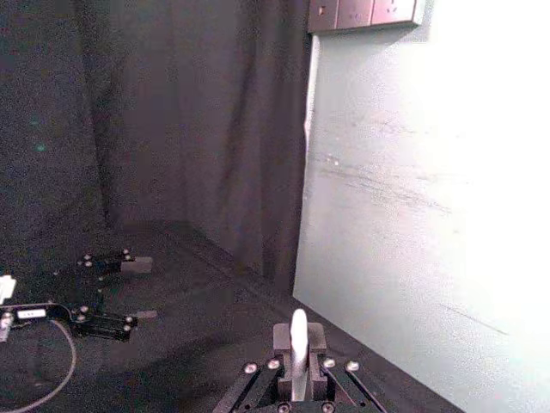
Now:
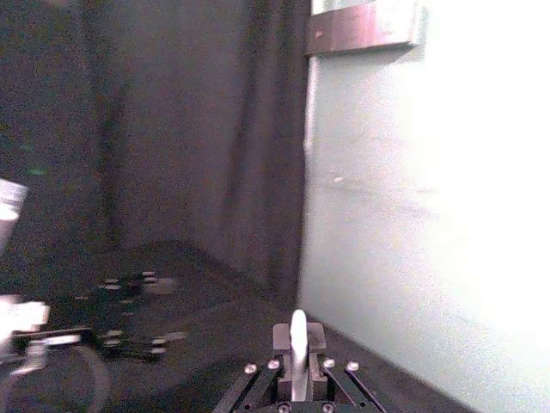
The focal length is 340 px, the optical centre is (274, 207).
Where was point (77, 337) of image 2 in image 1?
[45, 313]
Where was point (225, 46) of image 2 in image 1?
[222, 23]
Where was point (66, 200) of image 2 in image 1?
[59, 178]
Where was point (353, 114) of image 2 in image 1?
[353, 96]
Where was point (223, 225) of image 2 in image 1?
[219, 207]
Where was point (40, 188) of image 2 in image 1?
[33, 165]
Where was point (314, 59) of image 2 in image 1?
[314, 38]
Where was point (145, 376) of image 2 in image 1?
[122, 354]
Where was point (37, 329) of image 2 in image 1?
[3, 304]
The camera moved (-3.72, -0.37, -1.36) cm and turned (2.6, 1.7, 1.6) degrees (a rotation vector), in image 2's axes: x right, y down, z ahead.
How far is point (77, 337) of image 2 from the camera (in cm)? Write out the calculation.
In image 1: (45, 313)
Lens distortion: small
Without the rotation = (45, 313) rotated by (-2.6, -1.7, -1.6) degrees = (30, 339)
Parallax in x = 30 − 77 = -47 px
Pixels from centre = 30 − 274 = -244 px
Depth = (focal length × move right − pixels from centre × move ahead) ÷ parallax = (340 × (-3.72) − (-244) × (-1.36)) ÷ (-47) = (-1264.8 − 331.84) ÷ (-47) = -1596.64 ÷ (-47) = 34.0 cm
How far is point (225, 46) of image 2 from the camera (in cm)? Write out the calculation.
In image 1: (222, 23)
Lens distortion: small
Without the rotation = (222, 23) rotated by (-2.6, -1.7, -1.6) degrees = (208, 43)
Parallax in x = 208 − 225 = -17 px
Pixels from centre = 208 − 274 = -66 px
Depth = (focal length × move right − pixels from centre × move ahead) ÷ parallax = (340 × (-3.72) − (-66) × (-1.36)) ÷ (-17) = (-1264.8 − 89.76) ÷ (-17) = -1354.56 ÷ (-17) = 79.7 cm
